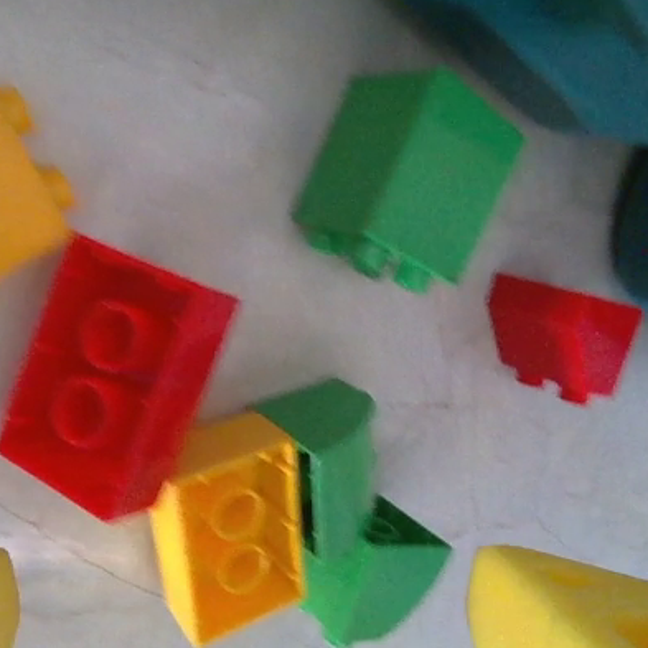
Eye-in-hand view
> If a sideways scanning beam hits the red lego located at x=126, y=343 after the green brick located at x=413, y=169, is it travelling toward the right or left?
Left
> Pick the item nearer the photo's right edge: the red lego located at x=126, y=343 or the green brick located at x=413, y=169?
The green brick
